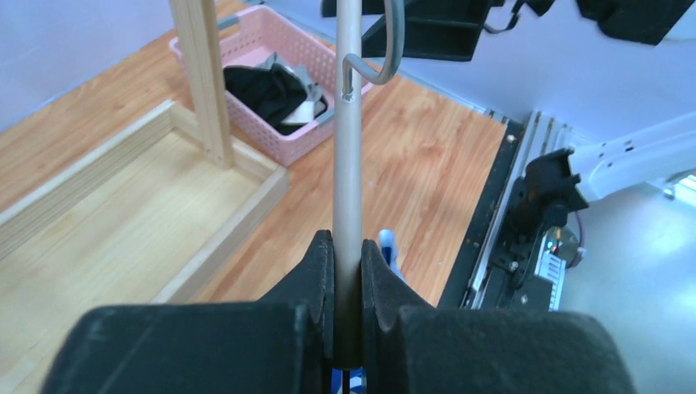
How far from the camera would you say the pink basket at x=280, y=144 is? 523 millimetres.
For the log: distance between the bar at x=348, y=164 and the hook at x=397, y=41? 42 millimetres.
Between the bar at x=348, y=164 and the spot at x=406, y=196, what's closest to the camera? The bar at x=348, y=164.
